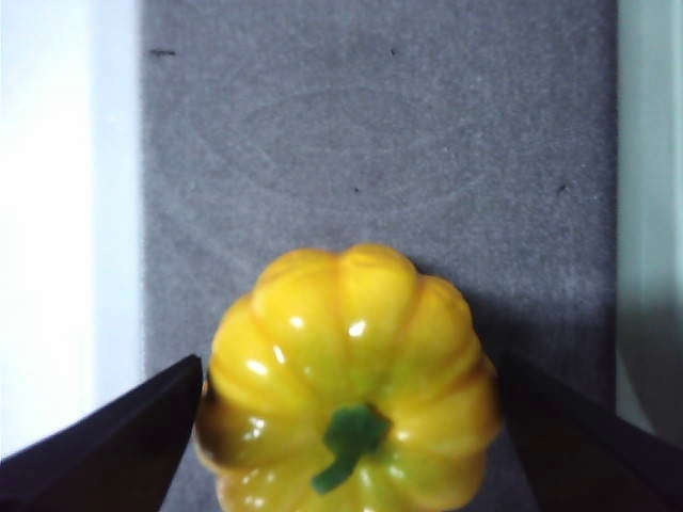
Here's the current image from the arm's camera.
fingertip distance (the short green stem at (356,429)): 25 mm
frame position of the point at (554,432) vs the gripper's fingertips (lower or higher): lower
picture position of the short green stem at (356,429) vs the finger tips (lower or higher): lower
